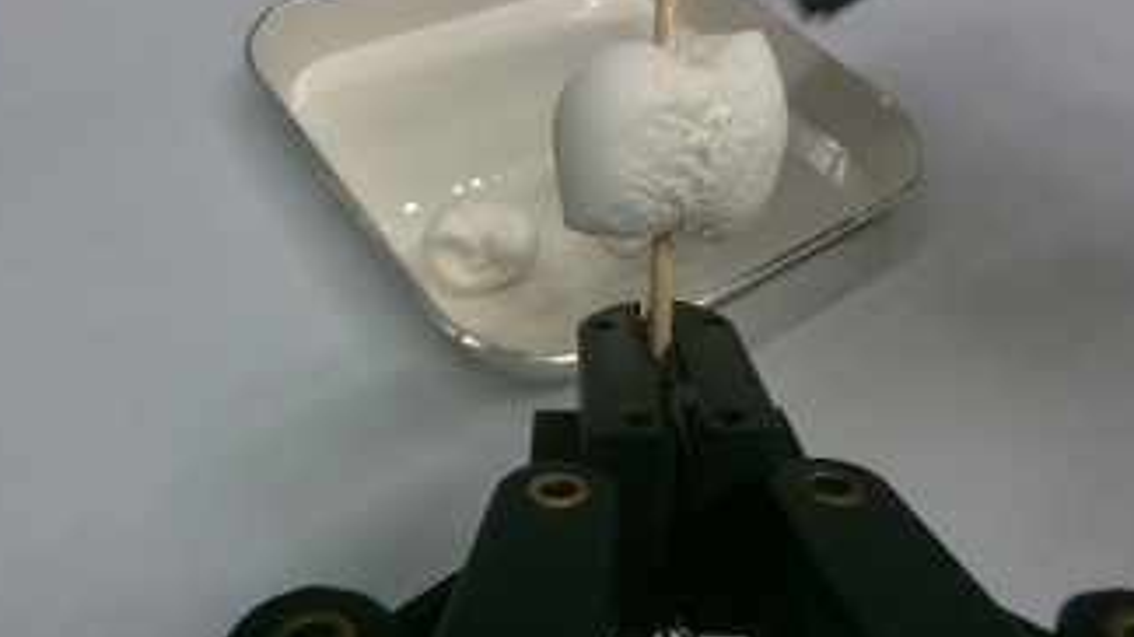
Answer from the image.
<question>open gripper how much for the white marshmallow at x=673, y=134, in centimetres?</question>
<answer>approximately 2.3 cm</answer>
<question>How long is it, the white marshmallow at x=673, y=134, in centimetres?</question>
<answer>approximately 3.2 cm</answer>
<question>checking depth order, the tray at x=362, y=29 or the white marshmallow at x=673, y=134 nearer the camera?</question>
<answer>the white marshmallow</answer>
